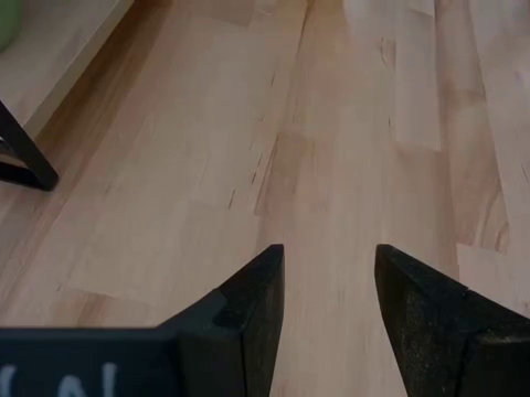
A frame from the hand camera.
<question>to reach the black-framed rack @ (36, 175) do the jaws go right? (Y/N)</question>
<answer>N.</answer>
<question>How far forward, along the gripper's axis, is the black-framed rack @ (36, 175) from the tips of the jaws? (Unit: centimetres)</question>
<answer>8.9cm or so.</answer>
